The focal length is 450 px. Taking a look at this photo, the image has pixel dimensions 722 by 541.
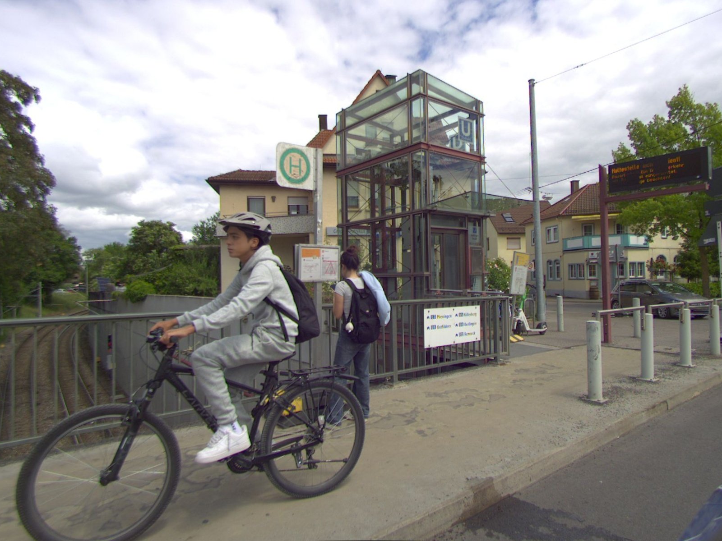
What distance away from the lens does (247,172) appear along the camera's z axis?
93.0 feet

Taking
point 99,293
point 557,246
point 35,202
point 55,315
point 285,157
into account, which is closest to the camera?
point 55,315

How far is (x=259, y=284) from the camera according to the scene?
8.06 feet

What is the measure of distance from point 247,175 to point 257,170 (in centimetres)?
243

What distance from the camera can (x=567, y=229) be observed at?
38.4m

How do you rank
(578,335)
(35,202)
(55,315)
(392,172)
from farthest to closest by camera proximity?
1. (35,202)
2. (392,172)
3. (578,335)
4. (55,315)

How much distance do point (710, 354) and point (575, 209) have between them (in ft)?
111

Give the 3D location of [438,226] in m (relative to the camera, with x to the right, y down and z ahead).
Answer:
(1.52, -0.84, 8.71)

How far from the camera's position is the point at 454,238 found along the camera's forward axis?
31.9ft

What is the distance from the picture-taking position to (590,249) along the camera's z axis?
35.4 metres

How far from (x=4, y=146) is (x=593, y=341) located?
1239 inches

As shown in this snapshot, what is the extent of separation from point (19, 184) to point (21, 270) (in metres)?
5.15

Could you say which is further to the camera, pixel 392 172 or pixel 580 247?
pixel 580 247

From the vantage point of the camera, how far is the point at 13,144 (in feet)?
87.7

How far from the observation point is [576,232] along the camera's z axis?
125 feet

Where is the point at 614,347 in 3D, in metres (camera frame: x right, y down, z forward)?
(4.60, 1.34, 7.99)

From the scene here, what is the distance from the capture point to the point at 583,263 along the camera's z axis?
120 ft

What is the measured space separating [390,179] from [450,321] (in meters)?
4.50

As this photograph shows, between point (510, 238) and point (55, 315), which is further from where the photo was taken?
point (510, 238)

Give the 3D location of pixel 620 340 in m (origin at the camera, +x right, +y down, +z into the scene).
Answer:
(5.32, 1.38, 9.01)

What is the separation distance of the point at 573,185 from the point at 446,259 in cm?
3959

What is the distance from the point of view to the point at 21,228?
27225 millimetres

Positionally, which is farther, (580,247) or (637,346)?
(580,247)
